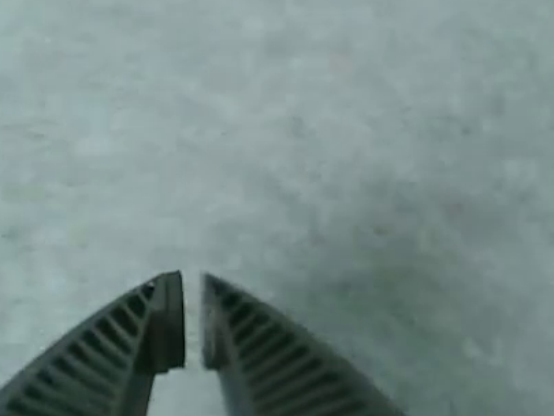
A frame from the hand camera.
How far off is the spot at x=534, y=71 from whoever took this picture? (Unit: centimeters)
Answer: 28.8 cm.
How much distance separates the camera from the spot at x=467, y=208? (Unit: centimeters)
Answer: 26.0 cm.
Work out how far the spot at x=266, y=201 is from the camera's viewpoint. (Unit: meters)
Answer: 0.265 m.
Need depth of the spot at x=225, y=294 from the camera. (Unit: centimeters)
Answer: 12.4 cm.
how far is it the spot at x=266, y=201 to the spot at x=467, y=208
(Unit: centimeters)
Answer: 8.2 cm.
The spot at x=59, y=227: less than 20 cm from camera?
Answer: No.
